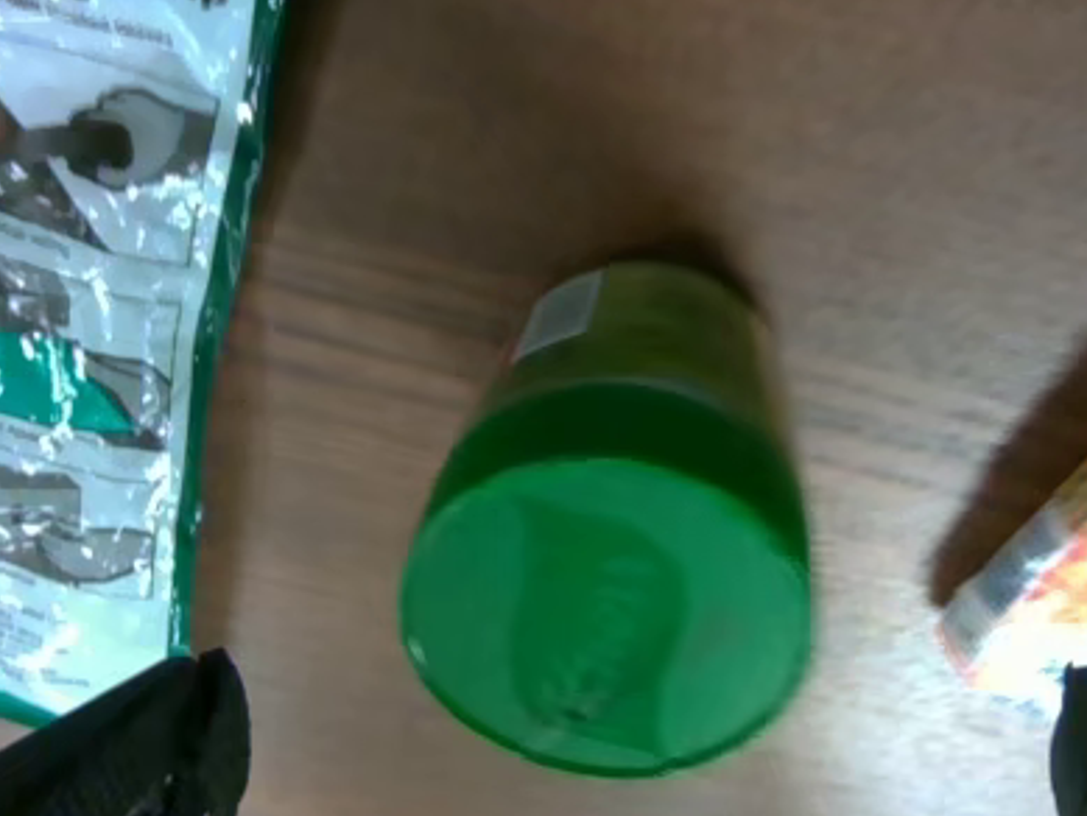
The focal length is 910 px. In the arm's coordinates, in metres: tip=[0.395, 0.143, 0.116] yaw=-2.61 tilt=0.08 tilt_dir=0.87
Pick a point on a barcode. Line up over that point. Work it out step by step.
Barcode: at (560, 319)
Where the gripper would land: (644, 518)
Gap right in the picture ≈ -0.020 m
Gap up in the picture ≈ 0.009 m
Picture right, in the arm's axes = (cos(yaw), sin(yaw)) = (cos(-2.61), sin(-2.61)) = (-0.862, -0.507)
Picture up, in the arm's axes = (-sin(yaw), cos(yaw)) = (0.507, -0.862)
Move = gap right × picture right + gap up × picture up = -0.020 × (-0.862, -0.507) + 0.009 × (0.507, -0.862) = (0.022, 0.002) m
New position = tip + move = (0.395, 0.143) + (0.022, 0.002) = (0.417, 0.145) m
Length of the move = √(0.022² + 0.002²) = 0.022 m
Lined up before moving (within 0.02 m)? 0.022 ≥ 0.02, so no
